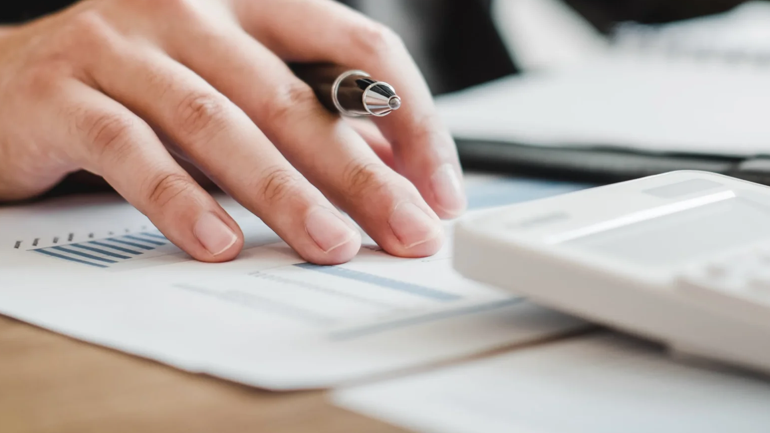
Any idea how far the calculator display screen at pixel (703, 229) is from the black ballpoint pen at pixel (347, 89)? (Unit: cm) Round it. 13 cm
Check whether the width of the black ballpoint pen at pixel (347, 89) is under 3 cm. yes
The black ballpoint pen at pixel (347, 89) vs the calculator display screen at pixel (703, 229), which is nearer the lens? the calculator display screen
